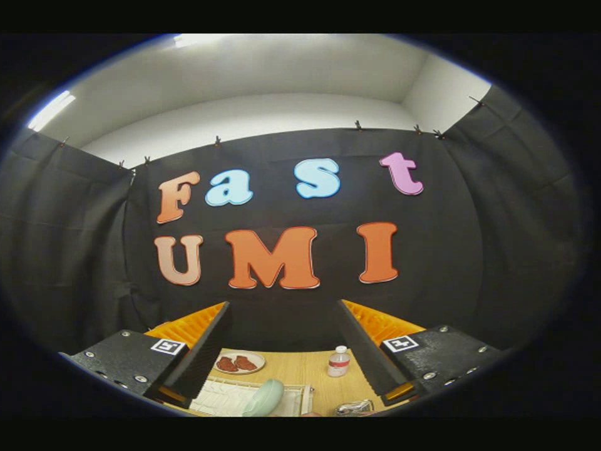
depth of the spot at pixel (151,163)	902 mm
nearest to cam (the spot at pixel (265,87)|the spot at pixel (312,295))	the spot at pixel (312,295)
the spot at pixel (260,183) depth estimate	821 mm
camera depth of the spot at pixel (169,266)	788 mm
the spot at pixel (199,276) → the spot at pixel (151,163) length	803 mm
range to the spot at pixel (375,172)	798 mm
the spot at pixel (199,276) depth	766 mm
